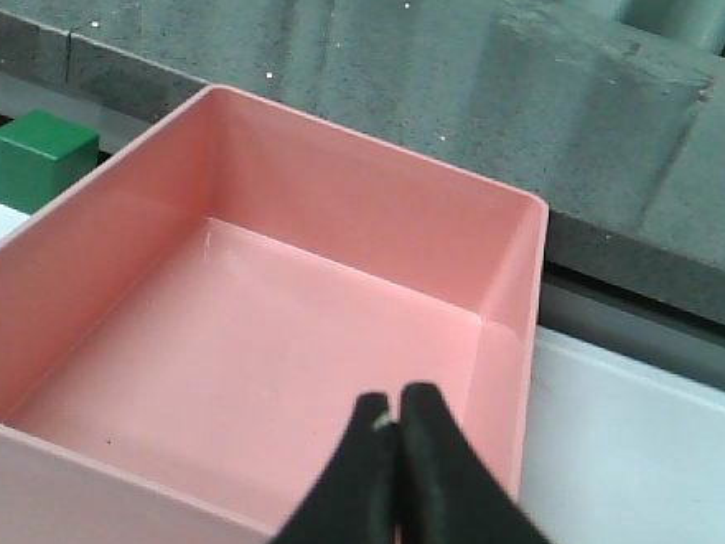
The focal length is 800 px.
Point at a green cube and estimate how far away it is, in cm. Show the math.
Location: (40, 152)
Edges: (19, 210), (56, 115)
Size in the image = √((56 − 19)² + (210 − 115)²) = 102 px
Physical size ≈ 6.9 cm
Depth = focal length × physical size / size in the image = 800 × 6.9 / 102 = 54.1 cm
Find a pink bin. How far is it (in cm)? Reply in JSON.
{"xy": [109, 408], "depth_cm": 40.7}
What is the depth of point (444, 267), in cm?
55.4
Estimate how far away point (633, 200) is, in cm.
58.4
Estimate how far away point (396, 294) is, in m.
0.559
